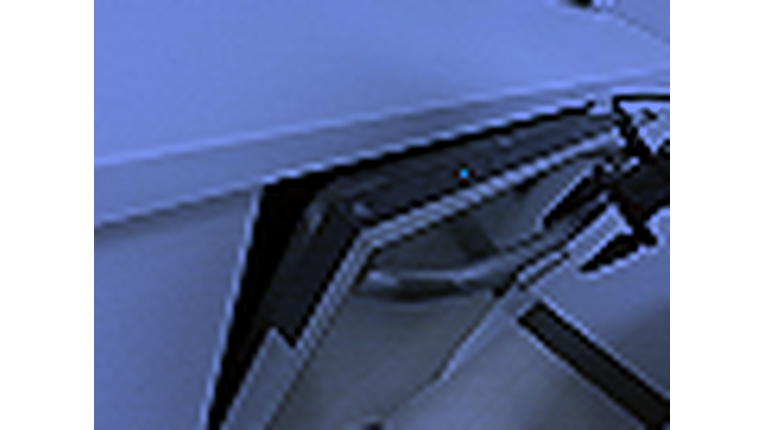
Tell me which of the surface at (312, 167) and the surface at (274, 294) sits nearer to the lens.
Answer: The surface at (312, 167)
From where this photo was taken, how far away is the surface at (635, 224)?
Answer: About 0.643 m
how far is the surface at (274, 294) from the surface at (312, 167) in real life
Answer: About 0.131 m
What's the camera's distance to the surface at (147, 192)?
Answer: About 0.331 m
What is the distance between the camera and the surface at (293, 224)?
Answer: About 0.449 m
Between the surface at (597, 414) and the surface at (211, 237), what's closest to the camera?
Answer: The surface at (211, 237)
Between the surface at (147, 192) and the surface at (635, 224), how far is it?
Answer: About 0.525 m
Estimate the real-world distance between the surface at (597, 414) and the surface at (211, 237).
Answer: About 1.402 m
